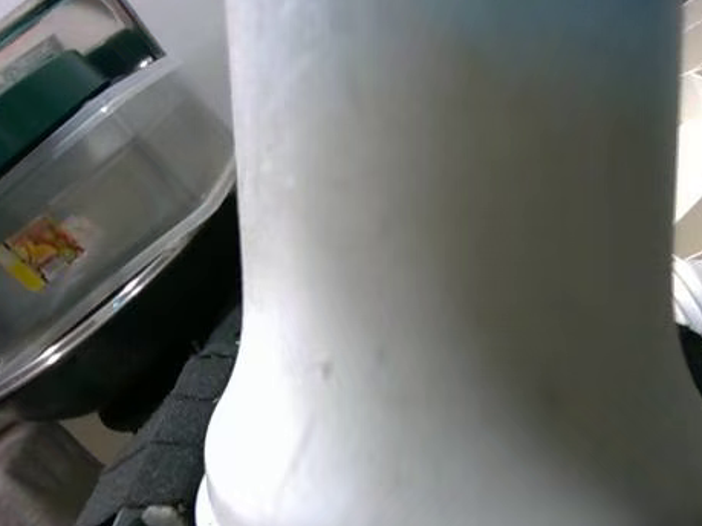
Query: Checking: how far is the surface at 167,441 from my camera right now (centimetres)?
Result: approx. 7.5 centimeters
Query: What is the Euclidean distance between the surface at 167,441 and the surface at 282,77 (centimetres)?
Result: approx. 4.4 centimeters
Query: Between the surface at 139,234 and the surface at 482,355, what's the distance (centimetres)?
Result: approx. 60.3 centimeters
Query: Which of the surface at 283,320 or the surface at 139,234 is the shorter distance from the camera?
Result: the surface at 283,320
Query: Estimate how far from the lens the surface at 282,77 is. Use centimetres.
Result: approx. 6.1 centimeters
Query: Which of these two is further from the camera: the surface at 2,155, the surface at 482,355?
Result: the surface at 2,155
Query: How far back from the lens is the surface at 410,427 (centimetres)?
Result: approx. 6.2 centimeters
